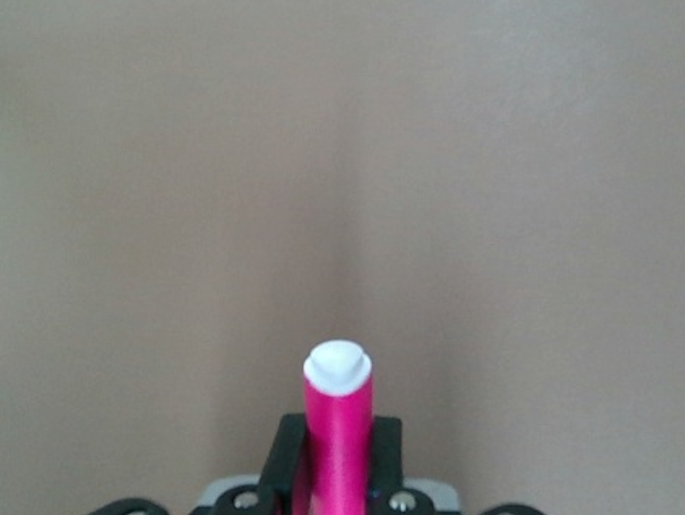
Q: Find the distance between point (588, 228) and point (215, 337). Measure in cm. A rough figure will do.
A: 23
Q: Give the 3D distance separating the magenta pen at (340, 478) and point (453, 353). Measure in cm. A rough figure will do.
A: 21
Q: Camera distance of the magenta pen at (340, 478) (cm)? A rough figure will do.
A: 15
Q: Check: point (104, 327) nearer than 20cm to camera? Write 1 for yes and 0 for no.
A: 0
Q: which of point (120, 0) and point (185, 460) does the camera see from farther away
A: point (120, 0)
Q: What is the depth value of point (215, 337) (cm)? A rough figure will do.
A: 38
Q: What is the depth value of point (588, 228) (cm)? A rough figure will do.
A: 36
